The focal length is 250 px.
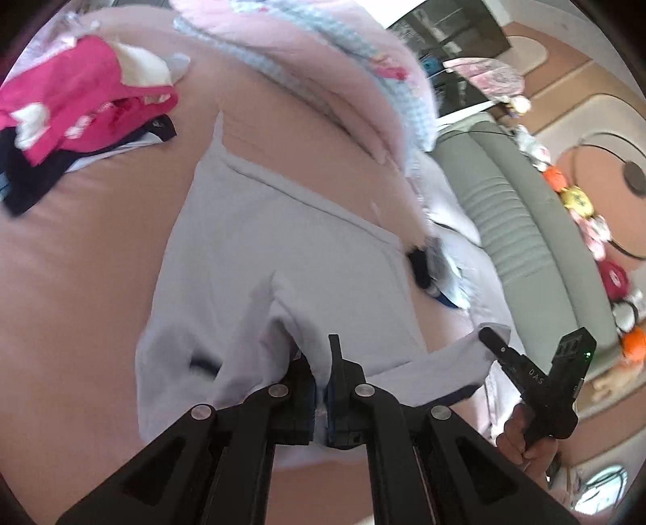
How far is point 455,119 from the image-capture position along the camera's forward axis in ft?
4.413

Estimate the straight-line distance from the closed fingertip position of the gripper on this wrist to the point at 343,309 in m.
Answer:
0.161

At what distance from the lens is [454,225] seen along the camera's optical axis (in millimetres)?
817

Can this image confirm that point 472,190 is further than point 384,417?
Yes

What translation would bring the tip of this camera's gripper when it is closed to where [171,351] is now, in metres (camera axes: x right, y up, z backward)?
(-0.102, -0.017, -0.014)

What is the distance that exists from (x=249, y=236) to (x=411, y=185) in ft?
2.346

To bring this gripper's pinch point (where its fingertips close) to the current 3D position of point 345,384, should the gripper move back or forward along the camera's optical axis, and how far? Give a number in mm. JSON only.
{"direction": "back", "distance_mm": 47}

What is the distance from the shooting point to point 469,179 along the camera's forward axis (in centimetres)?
105.7

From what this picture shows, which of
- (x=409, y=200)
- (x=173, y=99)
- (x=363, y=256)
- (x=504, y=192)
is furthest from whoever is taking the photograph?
(x=504, y=192)

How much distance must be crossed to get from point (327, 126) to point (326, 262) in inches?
15.76

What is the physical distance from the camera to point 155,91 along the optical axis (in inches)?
7.08

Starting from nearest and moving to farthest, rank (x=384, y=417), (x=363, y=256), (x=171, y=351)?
1. (x=384, y=417)
2. (x=171, y=351)
3. (x=363, y=256)

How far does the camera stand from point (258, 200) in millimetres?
270

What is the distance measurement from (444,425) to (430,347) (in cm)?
39.2

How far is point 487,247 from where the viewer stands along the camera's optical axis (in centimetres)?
91.7

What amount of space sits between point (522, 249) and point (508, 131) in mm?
827

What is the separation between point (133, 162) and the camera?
0.174 m

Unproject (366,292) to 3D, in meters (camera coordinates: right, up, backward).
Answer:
(0.063, -0.023, -0.334)

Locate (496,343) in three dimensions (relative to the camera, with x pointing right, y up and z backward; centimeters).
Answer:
(19.6, -7.6, -22.0)

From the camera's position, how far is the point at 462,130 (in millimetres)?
1154

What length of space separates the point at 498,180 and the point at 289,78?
107.2 cm

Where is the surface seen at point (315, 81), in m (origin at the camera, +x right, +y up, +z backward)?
(-0.014, 0.527, -0.528)

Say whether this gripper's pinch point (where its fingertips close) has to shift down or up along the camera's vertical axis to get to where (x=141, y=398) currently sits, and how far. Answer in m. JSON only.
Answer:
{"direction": "down", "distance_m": 0.046}

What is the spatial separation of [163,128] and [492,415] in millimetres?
868

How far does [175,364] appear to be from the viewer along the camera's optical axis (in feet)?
0.470

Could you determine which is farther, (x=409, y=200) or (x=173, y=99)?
(x=409, y=200)

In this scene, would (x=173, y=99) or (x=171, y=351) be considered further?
(x=173, y=99)
